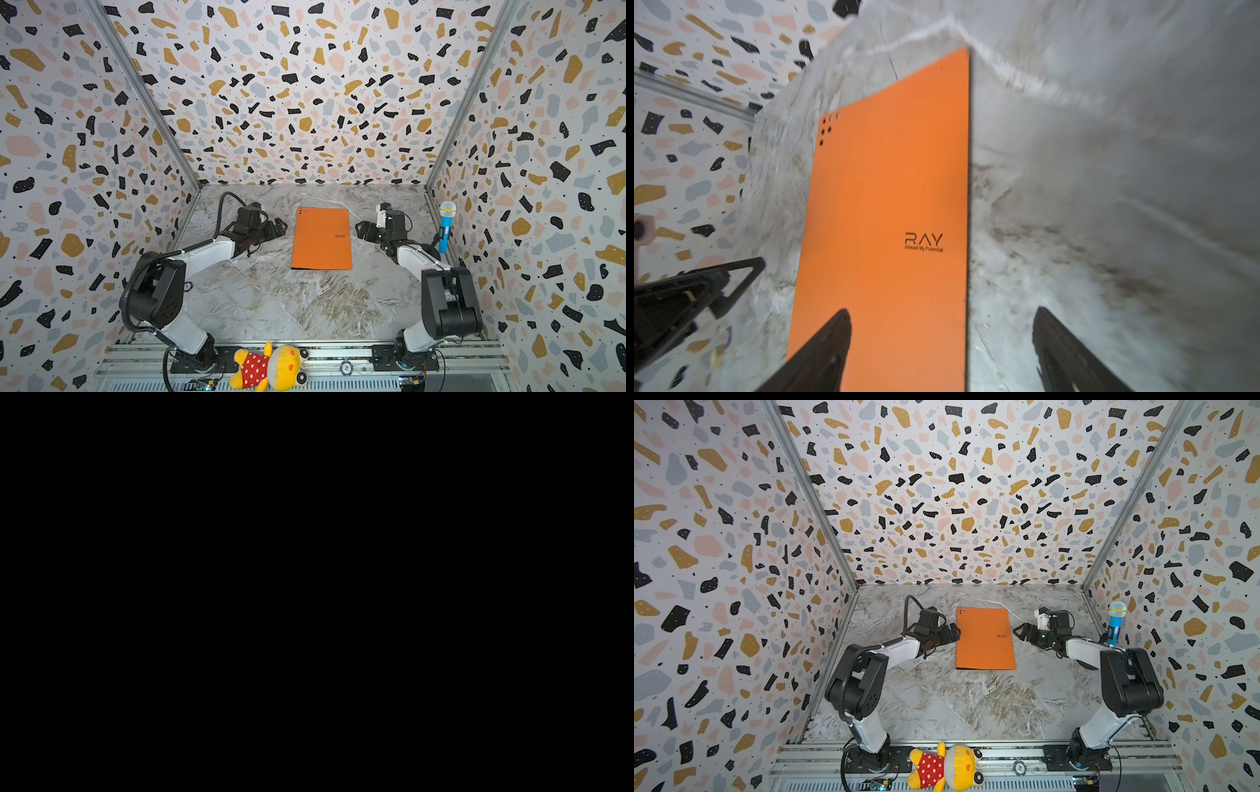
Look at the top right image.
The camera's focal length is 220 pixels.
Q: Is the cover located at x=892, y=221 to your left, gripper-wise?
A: yes
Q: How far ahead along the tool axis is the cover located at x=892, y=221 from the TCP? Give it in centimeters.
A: 11.2
